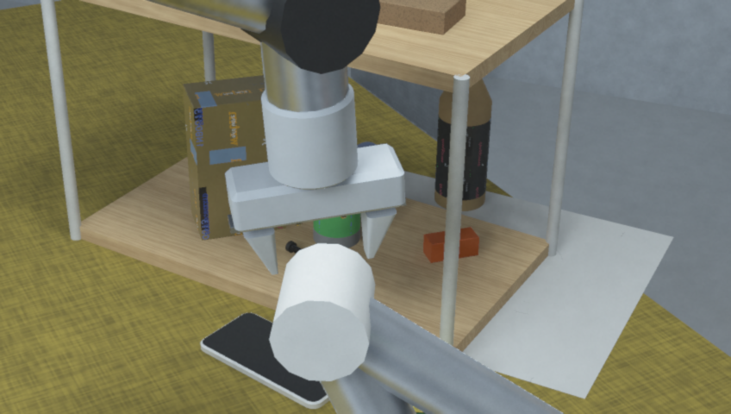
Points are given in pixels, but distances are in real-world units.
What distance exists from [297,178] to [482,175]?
22.92 inches

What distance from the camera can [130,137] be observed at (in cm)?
156.1

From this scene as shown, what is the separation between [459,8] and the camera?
1.08 meters

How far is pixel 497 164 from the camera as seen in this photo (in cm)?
330.7

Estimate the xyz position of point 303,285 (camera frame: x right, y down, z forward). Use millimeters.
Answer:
(-33, 42, 629)

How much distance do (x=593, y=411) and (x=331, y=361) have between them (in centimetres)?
51.4

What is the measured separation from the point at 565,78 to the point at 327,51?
19.50 inches

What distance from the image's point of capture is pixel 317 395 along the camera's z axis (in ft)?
3.55

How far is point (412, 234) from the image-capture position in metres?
1.32

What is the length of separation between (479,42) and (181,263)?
0.42 metres

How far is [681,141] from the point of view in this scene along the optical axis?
11.312 ft

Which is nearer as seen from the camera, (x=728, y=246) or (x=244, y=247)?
(x=244, y=247)

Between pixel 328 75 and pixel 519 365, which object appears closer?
pixel 328 75

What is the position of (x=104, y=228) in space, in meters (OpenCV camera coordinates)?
(-0.293, 0.025, 1.321)

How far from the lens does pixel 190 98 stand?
124.3cm

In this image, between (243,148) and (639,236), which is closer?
(243,148)

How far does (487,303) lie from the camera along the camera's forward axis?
120.3 centimetres

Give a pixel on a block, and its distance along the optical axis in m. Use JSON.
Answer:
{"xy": [437, 245], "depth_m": 1.259}
